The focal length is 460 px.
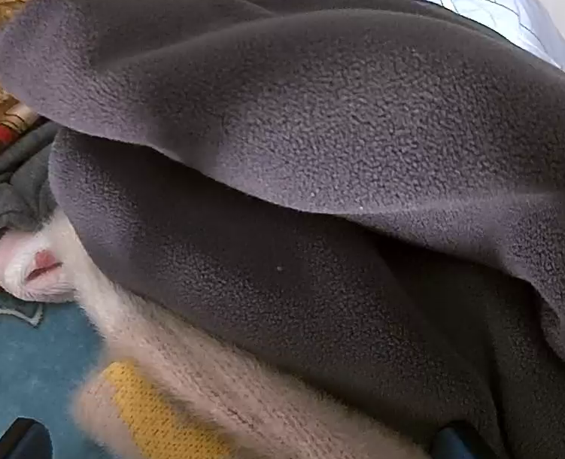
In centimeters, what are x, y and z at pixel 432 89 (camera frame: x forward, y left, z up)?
(8.1, -2.8, 2.7)

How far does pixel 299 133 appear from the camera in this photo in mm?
90

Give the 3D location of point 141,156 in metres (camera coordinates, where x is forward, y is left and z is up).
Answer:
(0.120, 0.038, 0.020)

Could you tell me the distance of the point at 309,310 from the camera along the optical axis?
108mm

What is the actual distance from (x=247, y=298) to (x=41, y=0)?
0.322ft

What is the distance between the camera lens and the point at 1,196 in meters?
0.163

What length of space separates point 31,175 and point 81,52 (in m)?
0.093

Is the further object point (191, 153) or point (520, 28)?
point (520, 28)

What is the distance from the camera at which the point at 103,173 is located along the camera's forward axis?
0.119 m

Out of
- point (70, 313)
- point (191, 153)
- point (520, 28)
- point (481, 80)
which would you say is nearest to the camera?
point (481, 80)

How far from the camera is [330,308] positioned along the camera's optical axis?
0.107 meters

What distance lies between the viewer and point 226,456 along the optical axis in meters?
0.117

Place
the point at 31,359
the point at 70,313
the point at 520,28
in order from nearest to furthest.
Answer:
the point at 31,359 < the point at 70,313 < the point at 520,28

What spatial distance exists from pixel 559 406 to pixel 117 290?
0.418 feet

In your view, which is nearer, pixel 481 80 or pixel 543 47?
pixel 481 80

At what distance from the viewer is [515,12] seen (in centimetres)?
81.2

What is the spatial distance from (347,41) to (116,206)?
72 mm

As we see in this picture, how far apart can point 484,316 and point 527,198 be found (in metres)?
0.035

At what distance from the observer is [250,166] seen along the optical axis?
9.8 centimetres

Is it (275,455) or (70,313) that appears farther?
(70,313)

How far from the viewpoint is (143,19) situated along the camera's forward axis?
0.106 meters

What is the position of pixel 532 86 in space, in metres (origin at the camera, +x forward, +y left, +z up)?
(0.075, -0.047, 0.028)

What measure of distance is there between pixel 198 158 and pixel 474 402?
8.6 cm
